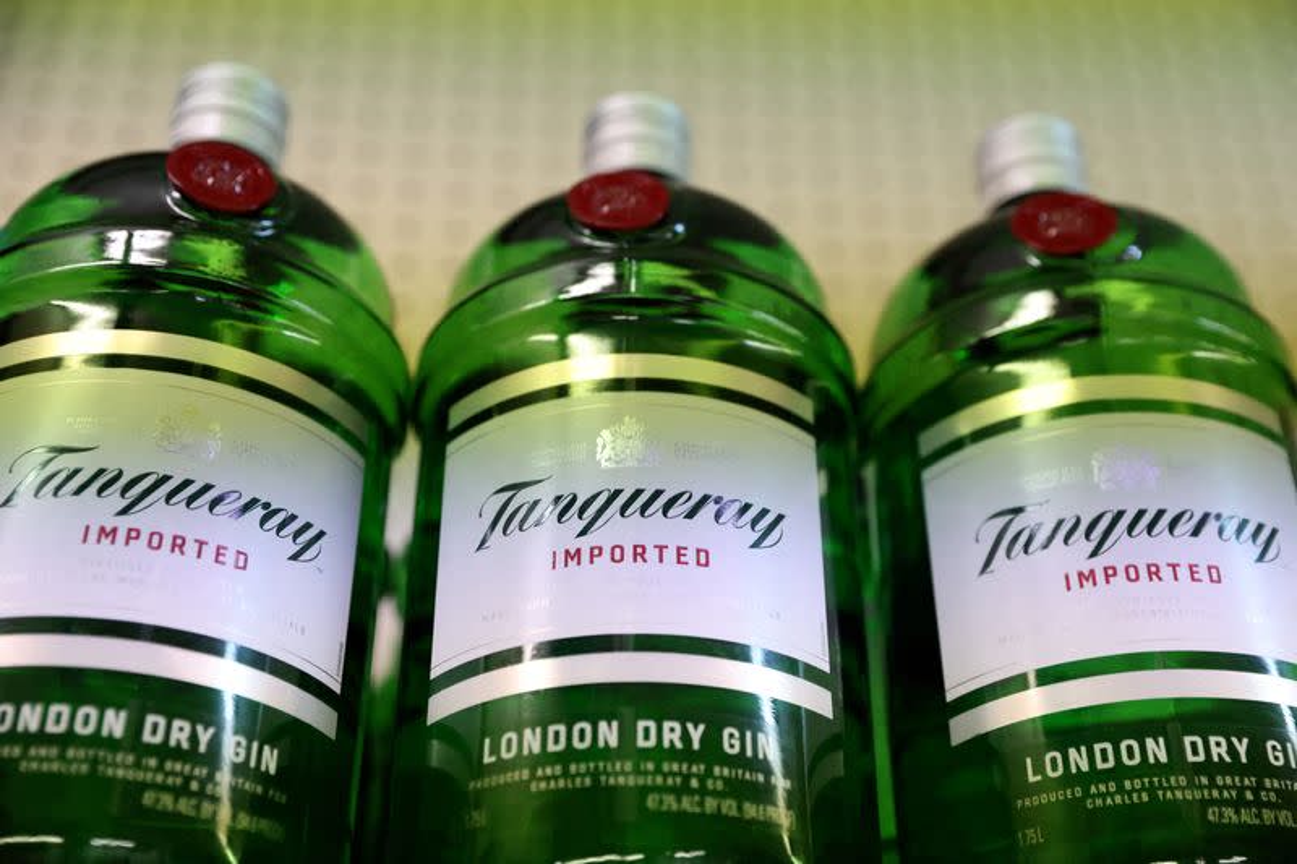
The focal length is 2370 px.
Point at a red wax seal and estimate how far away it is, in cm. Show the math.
Position in the image: (1062, 222)
Endpoints: (1009, 222), (1116, 222)
Size in pixels = 1116 − 1009 = 107 px
Physical size ≈ 3.1 cm
Distance from the camera = focal length × physical size / size in pixels = 2370 × 3.1 / 107 = 68.7 cm
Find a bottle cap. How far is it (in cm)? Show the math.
Position in the image: (231, 111)
Endpoints: (175, 94), (287, 125)
Size in pixels = √((287 − 175)² + (125 − 94)²) = 116 px
Physical size ≈ 3.3 cm
Distance from the camera = focal length × physical size / size in pixels = 2370 × 3.3 / 116 = 67.4 cm
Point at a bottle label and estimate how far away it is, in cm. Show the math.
Position in the image: (629, 537)
Endpoints: (441, 547), (817, 527)
Size in pixels = √((817 − 441)² + (547 − 527)²) = 377 px
Physical size ≈ 9.3 cm
Distance from the camera = focal length × physical size / size in pixels = 2370 × 9.3 / 377 = 58.5 cm
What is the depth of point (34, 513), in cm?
56.4
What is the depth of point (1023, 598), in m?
0.593
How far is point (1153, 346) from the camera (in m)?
0.640
